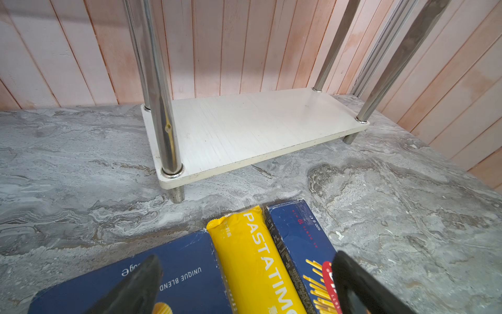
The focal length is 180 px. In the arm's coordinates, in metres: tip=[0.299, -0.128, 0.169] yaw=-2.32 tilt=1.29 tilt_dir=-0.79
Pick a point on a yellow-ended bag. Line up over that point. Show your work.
Yellow-ended bag: at (260, 285)
Going straight down, the gripper lands at: (231, 301)
Offset right in the picture ≈ 0.036 m
Offset up in the picture ≈ 0.024 m
Picture right, in the arm's axes = (cos(yaw), sin(yaw)) = (cos(-2.32), sin(-2.32)) = (-0.681, -0.732)
Picture up, in the arm's axes = (-sin(yaw), cos(yaw)) = (0.732, -0.681)
Move = offset right × picture right + offset up × picture up = 0.036 × (-0.681, -0.732) + 0.024 × (0.732, -0.681) = (-0.007, -0.043) m
New position = tip + move = (0.299, -0.128) + (-0.007, -0.043) = (0.292, -0.171) m
Length of the move = √((-0.007)² + (-0.043)²) = 0.044 m
Lined up before moving (within 0.02 m)? 0.044 ≥ 0.02, so no
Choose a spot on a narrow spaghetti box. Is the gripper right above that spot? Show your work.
Narrow spaghetti box: at (307, 252)
Going straight down, the gripper lands at: (231, 301)
Offset right in the picture ≈ 0.098 m
Offset up in the picture ≈ 0.057 m
Picture right, in the arm's axes = (cos(yaw), sin(yaw)) = (cos(-2.32), sin(-2.32)) = (-0.681, -0.732)
Picture up, in the arm's axes = (-sin(yaw), cos(yaw)) = (0.732, -0.681)
Move = offset right × picture right + offset up × picture up = 0.098 × (-0.681, -0.732) + 0.057 × (0.732, -0.681) = (-0.025, -0.111) m
New position = tip + move = (0.299, -0.128) + (-0.025, -0.111) = (0.274, -0.239) m
Length of the move = √((-0.025)² + (-0.111)²) = 0.114 m
Lined up (within 0.02 m)? 0.114 ≥ 0.02, so no
